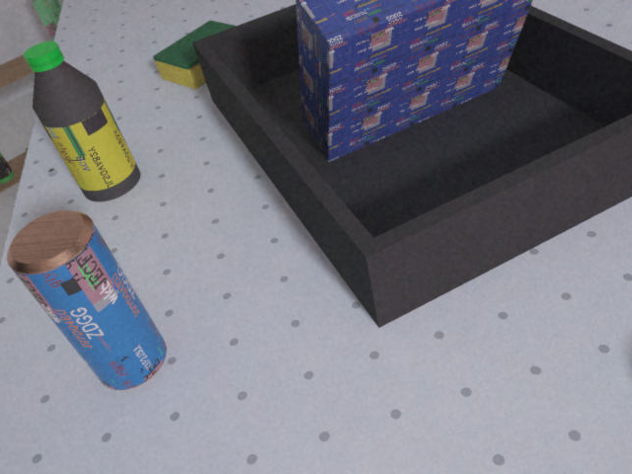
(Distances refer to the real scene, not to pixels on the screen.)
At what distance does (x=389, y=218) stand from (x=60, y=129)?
30.8 cm

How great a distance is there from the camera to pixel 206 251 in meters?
0.53

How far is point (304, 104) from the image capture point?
1.881 ft

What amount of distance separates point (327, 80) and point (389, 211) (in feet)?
0.40

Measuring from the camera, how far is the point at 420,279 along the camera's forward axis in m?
0.42

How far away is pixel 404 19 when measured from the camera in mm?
460

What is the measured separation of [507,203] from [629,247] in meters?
0.11

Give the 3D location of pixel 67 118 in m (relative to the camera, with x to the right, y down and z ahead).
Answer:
(-0.222, -0.107, 0.542)

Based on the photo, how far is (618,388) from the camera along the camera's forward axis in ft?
1.21

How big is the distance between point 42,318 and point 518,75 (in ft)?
1.70

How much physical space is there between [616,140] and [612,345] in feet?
0.48

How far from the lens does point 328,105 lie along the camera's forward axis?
0.51 metres

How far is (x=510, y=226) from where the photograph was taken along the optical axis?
0.43m

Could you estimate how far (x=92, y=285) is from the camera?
36.8 cm

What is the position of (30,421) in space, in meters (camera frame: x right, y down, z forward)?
(-0.204, 0.132, 0.434)

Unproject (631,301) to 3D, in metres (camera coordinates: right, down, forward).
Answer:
(0.219, 0.045, 0.411)

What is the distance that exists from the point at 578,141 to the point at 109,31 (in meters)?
0.75

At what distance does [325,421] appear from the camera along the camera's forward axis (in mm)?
390
